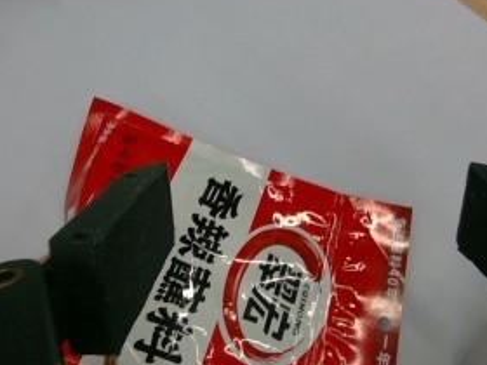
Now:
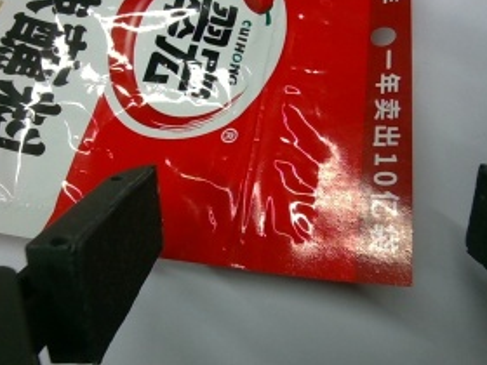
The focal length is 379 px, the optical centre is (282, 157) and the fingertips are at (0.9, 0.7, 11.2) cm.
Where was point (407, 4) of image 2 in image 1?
[401, 304]
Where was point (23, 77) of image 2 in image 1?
[172, 305]
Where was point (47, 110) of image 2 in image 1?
[184, 330]
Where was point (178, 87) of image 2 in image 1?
[263, 329]
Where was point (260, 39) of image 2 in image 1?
[314, 302]
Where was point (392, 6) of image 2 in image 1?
[392, 302]
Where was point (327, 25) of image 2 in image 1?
[355, 305]
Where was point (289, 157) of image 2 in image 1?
out of view
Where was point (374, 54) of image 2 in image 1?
[378, 336]
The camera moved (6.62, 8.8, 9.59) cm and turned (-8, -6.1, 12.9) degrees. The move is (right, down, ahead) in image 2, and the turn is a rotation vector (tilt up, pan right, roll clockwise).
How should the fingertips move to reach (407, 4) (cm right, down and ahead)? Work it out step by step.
In image 1: (401, 304)
Lens distortion: small
Corrected for the turn = (401, 304) rotated by (8, 6.1, -12.9) degrees = (466, 217)
Disparity in y = 217 - 4 = 213 px
Pixels from centre = 217 - 157 = 60 px
Depth = (focal length · move down - pixels from centre · move ahead) / disparity = (379 · 8.8 - 60 · 9.59) / 213 = (3335.2 - 575.4) / 213 = 2759.8 / 213 = 13.0 cm
Right of the camera = (x - centre x) · depth / focal length = (407 - 282) · 13.0 / 379 = 4.3 cm
Down from the camera = (y - centre y) · depth / focal length = (4 - 157) · 13.0 / 379 = -5.2 cm
From the fingertips = (right, down, depth) - fingertips = (4.3, -5.2, 13.0) - (0.9, 0.7, 11.2) = (3.4, -5.9, 1.8) cm
Between the fingers? no
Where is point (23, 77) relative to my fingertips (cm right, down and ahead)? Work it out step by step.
In image 1: (172, 305)
Lens distortion: small
Corrected for the turn = (172, 305) rotated by (8, 6.1, -12.9) degrees = (246, 260)
Disparity in x = 246 - 23 = 223 px
Pixels from centre = 246 - 282 = -36 px
Depth = (focal length · move right - pixels from centre · move ahead) / disparity = (379 · 6.62 - (-36) · 9.59) / 223 = (2508.98 - (-345.24)) / 223 = 2854.22 / 223 = 12.8 cm
Right of the camera = (x - centre x) · depth / focal length = (23 - 282) · 12.8 / 379 = -8.7 cm
Down from the camera = (y - centre y) · depth / focal length = (77 - 157) · 12.8 / 379 = -2.7 cm
From the fingertips = (right, down, depth) - fingertips = (-8.7, -2.7, 12.8) - (0.9, 0.7, 11.2) = (-9.6, -3.4, 1.6) cm
Between the fingers? no
